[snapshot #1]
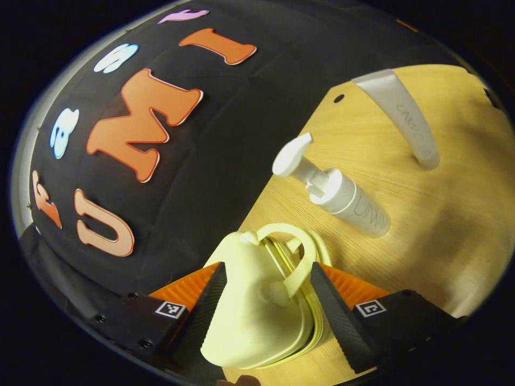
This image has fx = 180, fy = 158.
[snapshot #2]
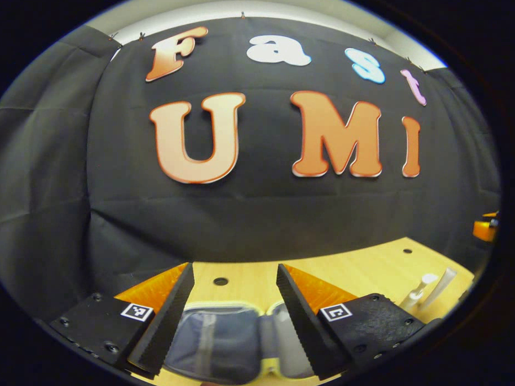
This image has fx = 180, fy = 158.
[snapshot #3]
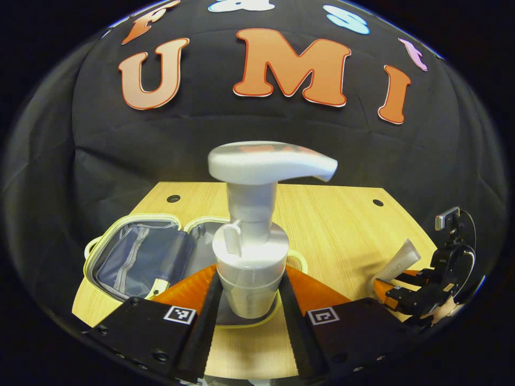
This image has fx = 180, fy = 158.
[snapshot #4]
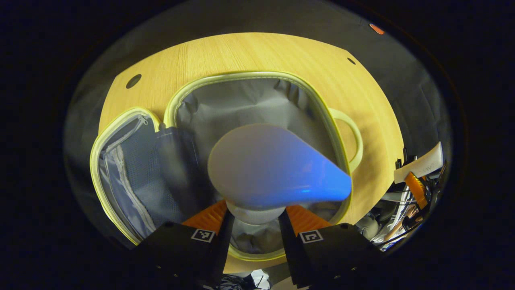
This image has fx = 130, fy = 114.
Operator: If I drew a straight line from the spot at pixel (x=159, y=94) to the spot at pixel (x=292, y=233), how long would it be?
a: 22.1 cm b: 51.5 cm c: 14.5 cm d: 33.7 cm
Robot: d
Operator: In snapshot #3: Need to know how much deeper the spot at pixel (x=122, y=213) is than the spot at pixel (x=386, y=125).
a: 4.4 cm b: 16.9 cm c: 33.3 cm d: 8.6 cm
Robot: b
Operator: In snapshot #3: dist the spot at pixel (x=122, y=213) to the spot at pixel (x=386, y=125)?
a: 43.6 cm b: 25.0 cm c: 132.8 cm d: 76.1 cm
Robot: c
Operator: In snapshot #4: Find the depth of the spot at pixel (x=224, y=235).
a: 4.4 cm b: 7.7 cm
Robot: b
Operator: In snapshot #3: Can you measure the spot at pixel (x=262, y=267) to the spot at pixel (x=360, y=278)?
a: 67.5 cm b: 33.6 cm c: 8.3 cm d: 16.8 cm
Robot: b
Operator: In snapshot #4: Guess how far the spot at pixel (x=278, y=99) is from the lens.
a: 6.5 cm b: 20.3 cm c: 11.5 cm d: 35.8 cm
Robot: b
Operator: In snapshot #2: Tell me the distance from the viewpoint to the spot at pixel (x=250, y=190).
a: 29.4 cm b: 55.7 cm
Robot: b
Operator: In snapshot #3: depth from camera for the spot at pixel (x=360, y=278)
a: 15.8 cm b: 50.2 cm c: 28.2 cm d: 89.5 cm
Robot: c
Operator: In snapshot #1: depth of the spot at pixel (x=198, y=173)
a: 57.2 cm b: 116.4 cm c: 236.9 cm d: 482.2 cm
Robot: a
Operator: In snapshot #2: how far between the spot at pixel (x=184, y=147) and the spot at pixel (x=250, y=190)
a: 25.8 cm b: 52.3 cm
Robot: a
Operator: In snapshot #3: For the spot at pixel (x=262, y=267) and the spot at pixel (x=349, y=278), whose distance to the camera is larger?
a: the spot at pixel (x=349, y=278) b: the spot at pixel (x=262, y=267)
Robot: a
